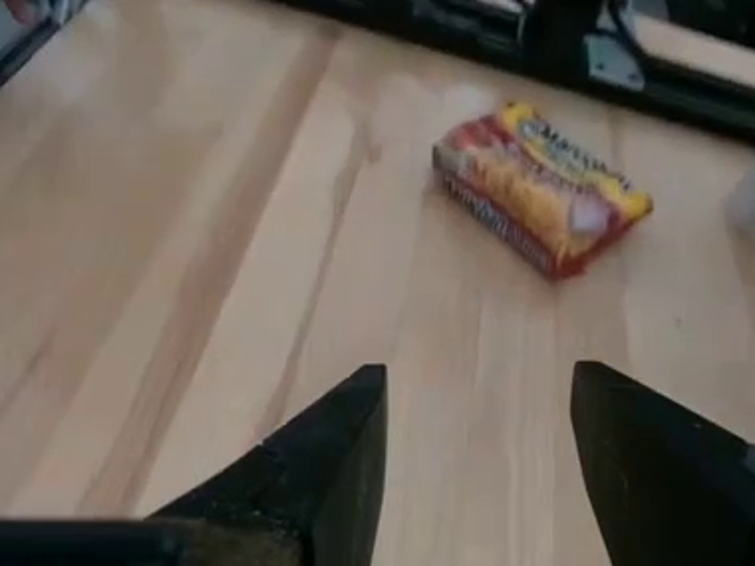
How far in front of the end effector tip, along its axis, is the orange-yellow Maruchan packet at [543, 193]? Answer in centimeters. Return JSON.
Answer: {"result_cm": 29.4}
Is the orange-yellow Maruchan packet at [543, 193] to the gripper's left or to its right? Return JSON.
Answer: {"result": "right"}
